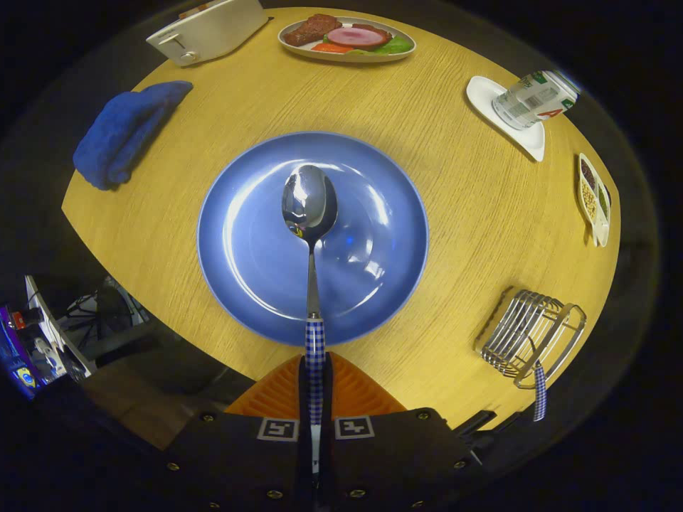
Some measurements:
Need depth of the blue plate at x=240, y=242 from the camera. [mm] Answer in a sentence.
Measured from the camera, the blue plate at x=240, y=242 is 205 millimeters away.
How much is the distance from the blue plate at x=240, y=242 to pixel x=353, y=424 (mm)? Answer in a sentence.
Pixel x=353, y=424 lies at a distance from the blue plate at x=240, y=242 of about 194 millimeters.
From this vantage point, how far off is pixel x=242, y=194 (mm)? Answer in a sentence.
The estimated depth of pixel x=242, y=194 from the camera is 197 millimeters.
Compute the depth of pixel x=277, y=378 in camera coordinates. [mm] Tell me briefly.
The image puts pixel x=277, y=378 at a depth of 100 millimeters.
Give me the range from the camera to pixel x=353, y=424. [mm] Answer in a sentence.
As far as I can tell, pixel x=353, y=424 is 61 millimeters from the camera.
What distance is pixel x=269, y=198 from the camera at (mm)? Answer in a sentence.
The distance from the camera to pixel x=269, y=198 comes out to 202 millimeters.
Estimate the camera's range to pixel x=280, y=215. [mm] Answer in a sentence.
From the viewpoint of this photo, pixel x=280, y=215 is 205 millimeters away.
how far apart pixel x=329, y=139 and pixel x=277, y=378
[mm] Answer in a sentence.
The actual distance between pixel x=329, y=139 and pixel x=277, y=378 is close to 211 millimeters.
